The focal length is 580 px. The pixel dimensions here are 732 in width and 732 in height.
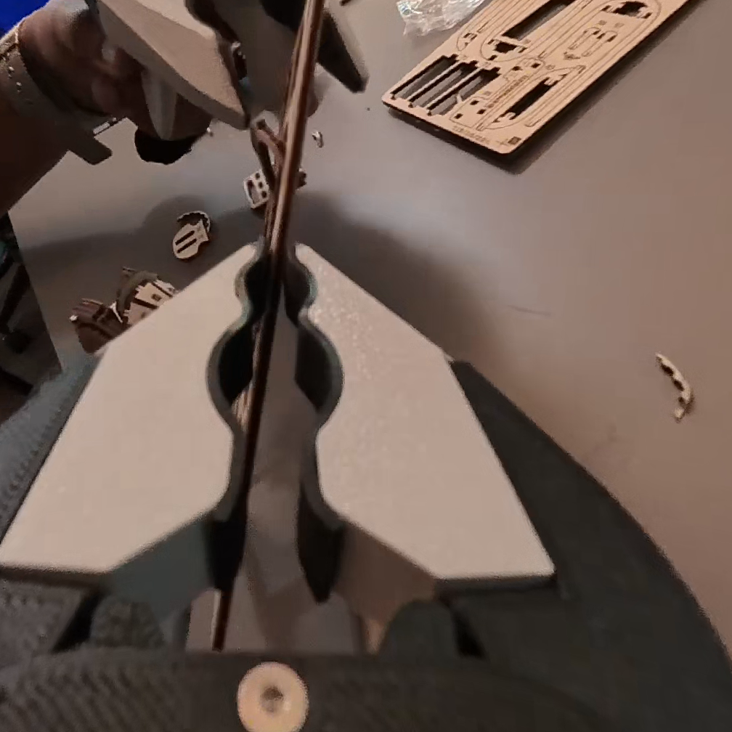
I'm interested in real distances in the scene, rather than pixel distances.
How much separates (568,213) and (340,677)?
0.696ft

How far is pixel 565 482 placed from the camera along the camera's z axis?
8.1 centimetres

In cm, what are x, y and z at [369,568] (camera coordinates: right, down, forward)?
(-0.1, 2.3, 7.3)

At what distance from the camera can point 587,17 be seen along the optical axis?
0.27m

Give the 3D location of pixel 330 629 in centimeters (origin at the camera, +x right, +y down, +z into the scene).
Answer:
(-1.4, 8.1, 19.4)

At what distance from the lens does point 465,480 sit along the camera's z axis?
0.261ft

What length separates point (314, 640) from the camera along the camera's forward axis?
0.19m

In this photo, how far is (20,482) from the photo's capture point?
0.07 metres

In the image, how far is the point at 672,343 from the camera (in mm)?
198

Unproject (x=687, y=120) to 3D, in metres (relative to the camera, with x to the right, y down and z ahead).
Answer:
(0.118, -0.094, 0.233)

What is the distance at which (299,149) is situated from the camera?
0.13 m

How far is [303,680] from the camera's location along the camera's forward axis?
0.06m

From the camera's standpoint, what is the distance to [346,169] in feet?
0.96
